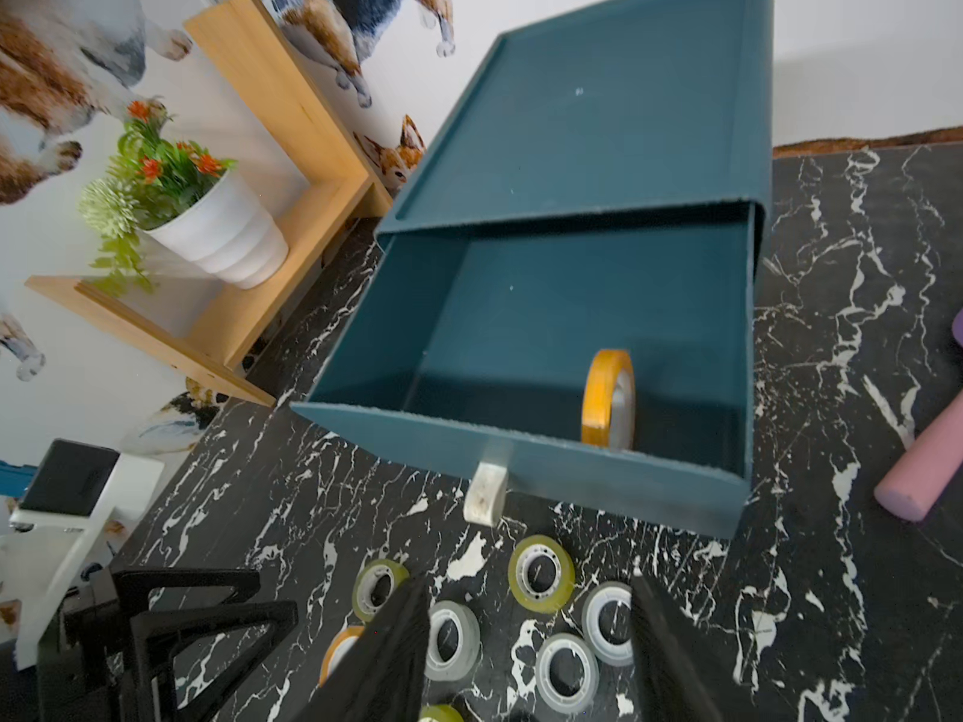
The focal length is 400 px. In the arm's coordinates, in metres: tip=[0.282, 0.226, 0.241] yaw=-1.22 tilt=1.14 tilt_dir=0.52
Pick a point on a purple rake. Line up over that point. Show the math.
Purple rake: pixel (942, 457)
Spot straight below the gripper: (650, 660)
Offset right in the image ~ 0.196 m
Offset up in the image ~ 0.093 m
Image right, in the arm's axes = (cos(yaw), sin(yaw)) = (cos(-1.22), sin(-1.22)) = (0.344, -0.939)
Image up, in the arm's axes = (-sin(yaw), cos(yaw)) = (0.939, 0.344)
Move = offset right * image right + offset up * image up = 0.196 * (0.344, -0.939) + 0.093 * (0.939, 0.344) = (0.155, -0.152) m
Goal = tip + move = (0.282, 0.226) + (0.155, -0.152) = (0.437, 0.074) m
Distance to move = sqrt(0.155**2 + (-0.152)**2) = 0.217 m
Lined up already (within 0.02 m)? 0.217 >= 0.02, so no
